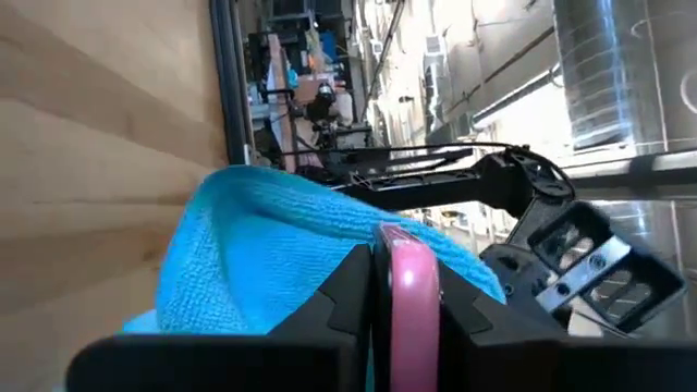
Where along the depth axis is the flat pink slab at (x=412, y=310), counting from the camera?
6.4cm
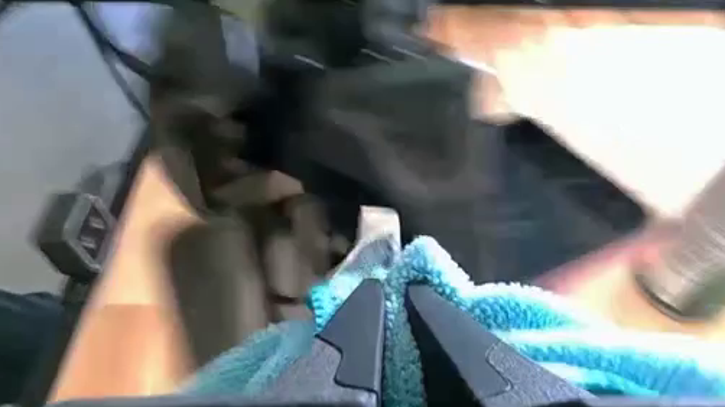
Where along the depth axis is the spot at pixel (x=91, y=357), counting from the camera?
30.3cm
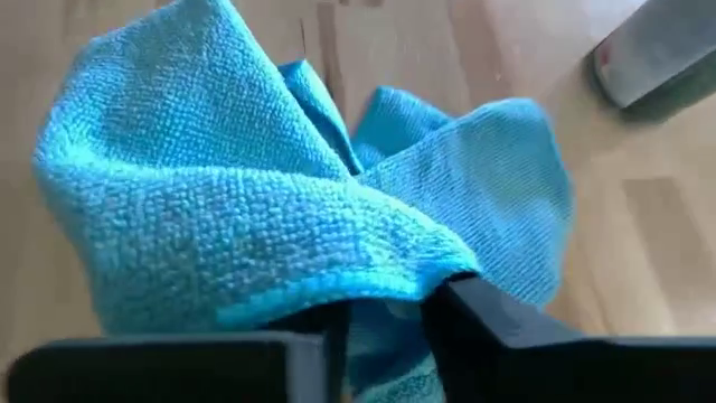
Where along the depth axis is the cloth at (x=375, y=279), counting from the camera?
7.5cm
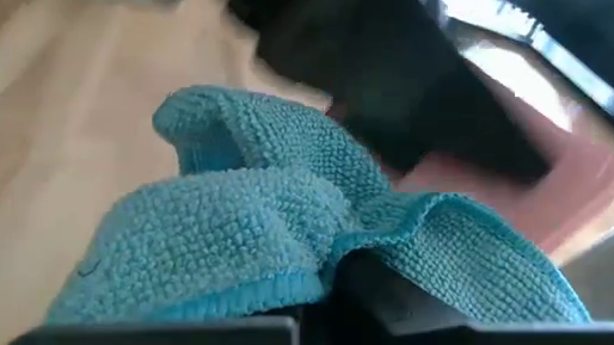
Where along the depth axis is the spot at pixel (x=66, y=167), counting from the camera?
16.9cm
